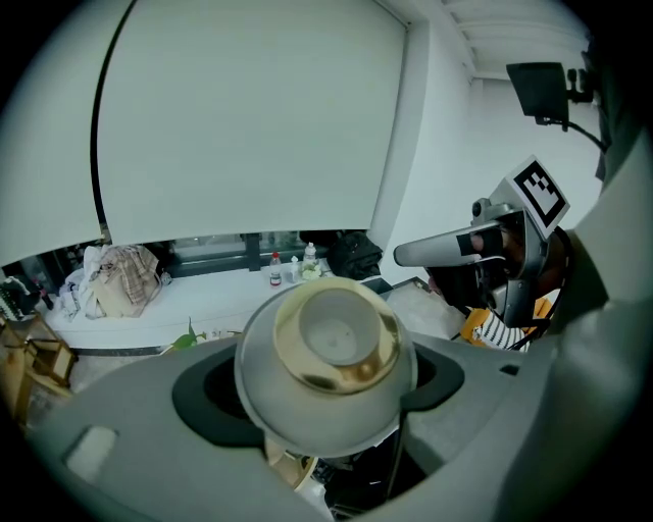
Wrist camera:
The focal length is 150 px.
Check whether the distance from the camera to the spot at pixel (275, 123) is below 100cm.
=> Yes
What's farther from the viewpoint: the spot at pixel (421, 296) or the spot at pixel (445, 208)?
=> The spot at pixel (421, 296)
Estimate depth: the spot at pixel (453, 166). [centimetres]
=> Roughly 112.0cm
